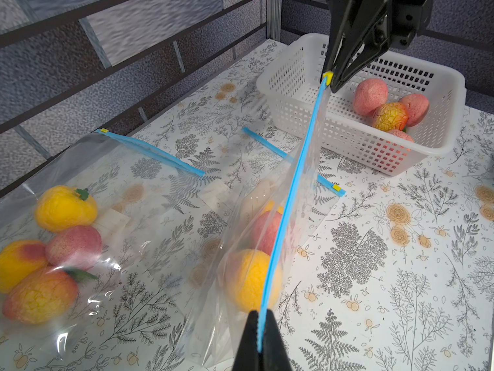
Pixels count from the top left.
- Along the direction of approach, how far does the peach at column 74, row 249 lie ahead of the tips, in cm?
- 17 cm
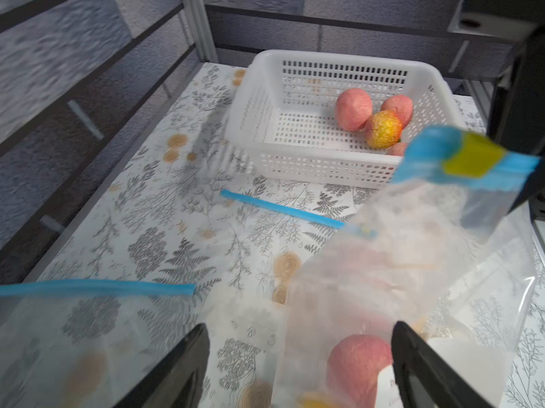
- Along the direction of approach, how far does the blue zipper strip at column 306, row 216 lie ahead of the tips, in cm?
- 26 cm
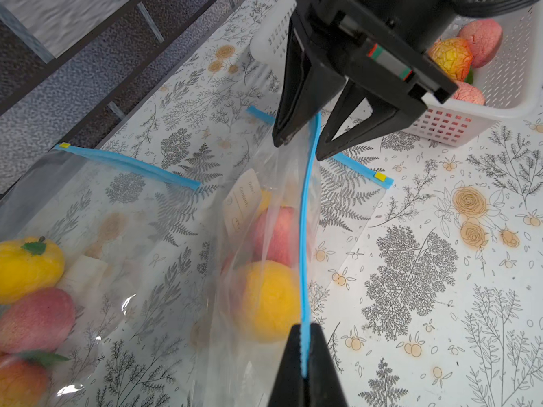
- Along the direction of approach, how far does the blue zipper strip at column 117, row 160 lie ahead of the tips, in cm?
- 32 cm
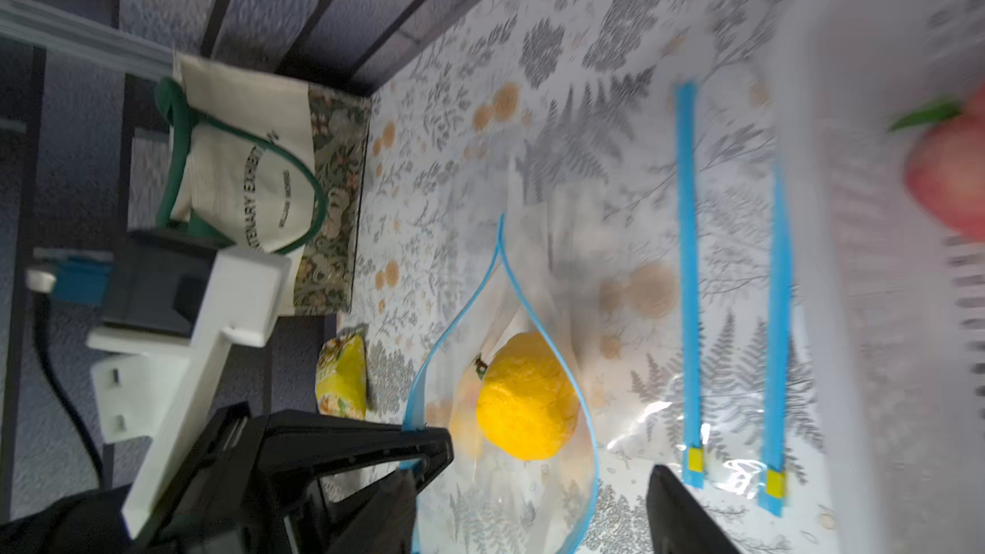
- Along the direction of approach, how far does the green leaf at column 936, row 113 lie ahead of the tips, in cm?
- 12 cm
